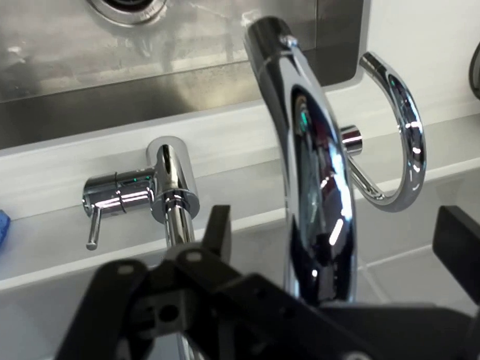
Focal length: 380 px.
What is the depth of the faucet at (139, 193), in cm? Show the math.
Real size ≈ 12.1 cm
Endpoints: (82, 198), (196, 189)
Size in pixels = √((196 − 82)² + (198 − 189)²) = 114 px
Depth = focal length × real size / size in pixels = 380 × 12.1 / 114 = 40.3 cm
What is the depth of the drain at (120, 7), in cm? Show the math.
Real size ≈ 9.6 cm
Endpoints: (92, 7), (163, 7)
Size in pixels = 163 − 92 = 71 px
Depth = focal length × real size / size in pixels = 380 × 9.6 / 71 = 51.4 cm
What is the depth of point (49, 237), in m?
0.458
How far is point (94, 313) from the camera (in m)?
0.090
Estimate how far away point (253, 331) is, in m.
0.084
